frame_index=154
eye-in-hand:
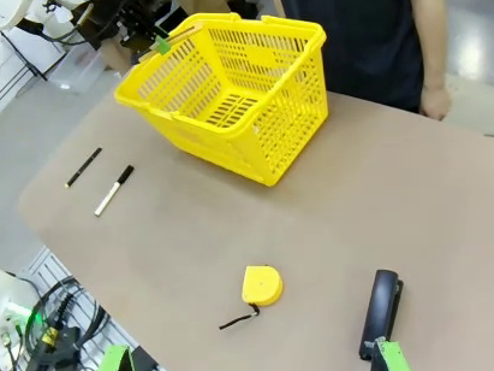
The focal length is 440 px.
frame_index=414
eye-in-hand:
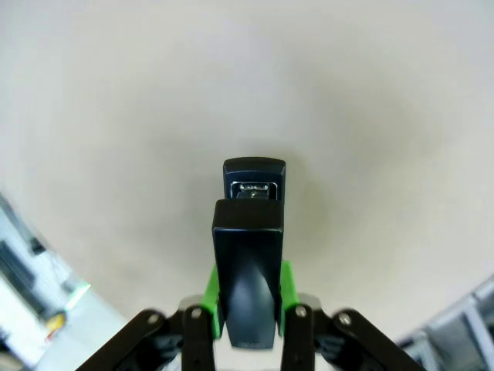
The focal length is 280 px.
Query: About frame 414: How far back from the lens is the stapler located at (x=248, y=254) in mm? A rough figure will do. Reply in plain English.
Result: Approximately 105 mm.
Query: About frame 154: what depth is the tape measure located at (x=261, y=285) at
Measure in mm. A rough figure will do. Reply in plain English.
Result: 641 mm, roughly.
